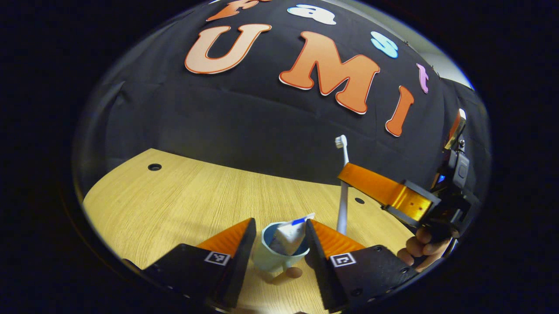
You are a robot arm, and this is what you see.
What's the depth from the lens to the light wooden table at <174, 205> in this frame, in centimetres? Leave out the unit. 26.3
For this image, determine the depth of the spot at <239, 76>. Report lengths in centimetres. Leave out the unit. 39.0
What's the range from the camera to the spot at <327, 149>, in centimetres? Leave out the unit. 54.0
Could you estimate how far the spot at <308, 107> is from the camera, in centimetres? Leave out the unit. 46.1
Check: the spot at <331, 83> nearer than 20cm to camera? no
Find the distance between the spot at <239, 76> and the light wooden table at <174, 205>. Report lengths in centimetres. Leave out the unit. 49.1
